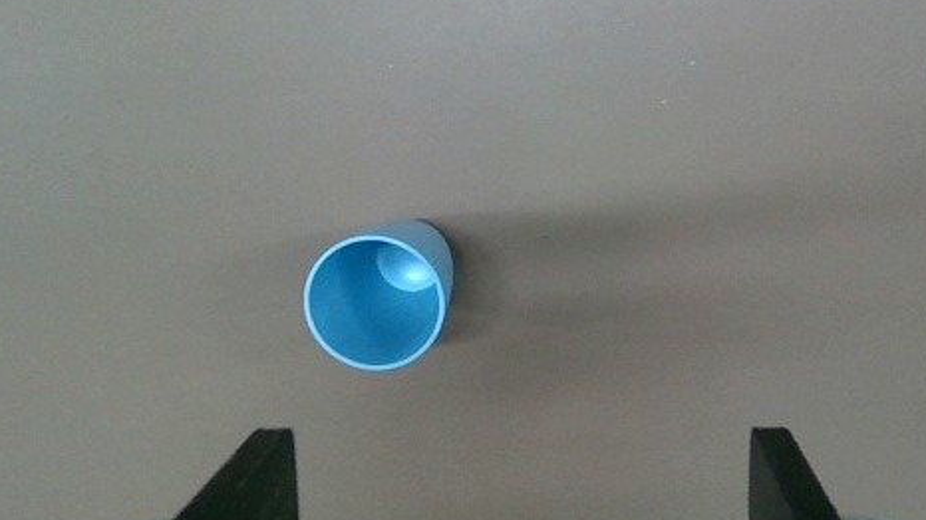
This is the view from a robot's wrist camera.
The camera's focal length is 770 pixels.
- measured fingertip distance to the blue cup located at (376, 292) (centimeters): 37
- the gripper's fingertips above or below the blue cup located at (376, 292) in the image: below
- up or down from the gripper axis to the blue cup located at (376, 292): down
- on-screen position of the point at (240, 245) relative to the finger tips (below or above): above
